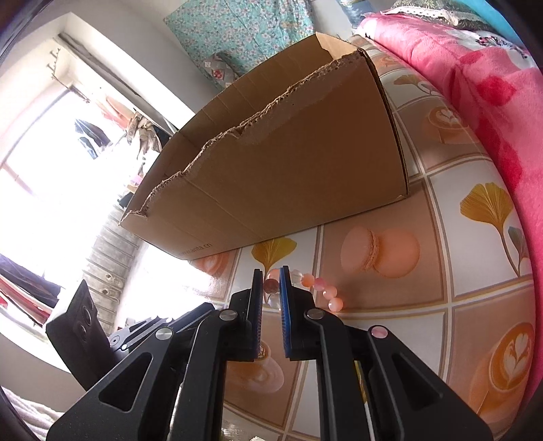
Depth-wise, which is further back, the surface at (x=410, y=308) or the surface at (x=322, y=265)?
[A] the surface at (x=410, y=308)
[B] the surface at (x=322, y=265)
[B]
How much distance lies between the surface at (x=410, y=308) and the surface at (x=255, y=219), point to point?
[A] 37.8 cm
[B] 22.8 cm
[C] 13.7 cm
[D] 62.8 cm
[C]
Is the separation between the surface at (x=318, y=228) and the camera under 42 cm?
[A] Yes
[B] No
[A]
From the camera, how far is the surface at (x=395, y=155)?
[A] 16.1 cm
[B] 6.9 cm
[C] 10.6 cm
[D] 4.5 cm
[C]
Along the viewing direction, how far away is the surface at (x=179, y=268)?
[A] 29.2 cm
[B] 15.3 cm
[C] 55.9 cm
[A]
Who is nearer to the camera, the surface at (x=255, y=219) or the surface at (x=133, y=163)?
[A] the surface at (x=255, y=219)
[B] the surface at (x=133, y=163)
[A]
